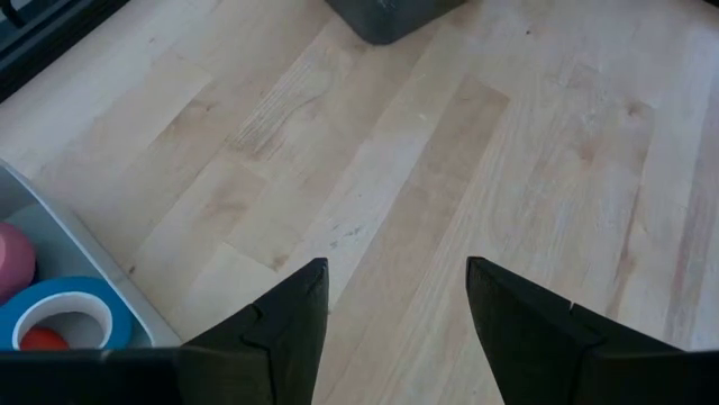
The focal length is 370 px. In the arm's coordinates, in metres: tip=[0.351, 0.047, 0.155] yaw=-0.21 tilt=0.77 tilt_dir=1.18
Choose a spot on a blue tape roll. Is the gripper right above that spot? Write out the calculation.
Blue tape roll: at (62, 317)
Spot straight below the gripper: (340, 324)
Offset right in the picture ≈ -0.174 m
Offset up in the picture ≈ 0.001 m
Picture right, in the arm's axes = (cos(yaw), sin(yaw)) = (cos(-0.21), sin(-0.21)) = (0.978, -0.208)
Picture up, in the arm's axes = (-sin(yaw), cos(yaw)) = (0.208, 0.978)
Move = offset right × picture right + offset up × picture up = -0.174 × (0.978, -0.208) + 0.001 × (0.208, 0.978) = (-0.170, 0.037) m
Target = tip + move = (0.351, 0.047) + (-0.170, 0.037) = (0.181, 0.084) m
Distance to move = √((-0.170)² + 0.037²) = 0.174 m
Lined up (within 0.02 m)? 0.174 ≥ 0.02, so no
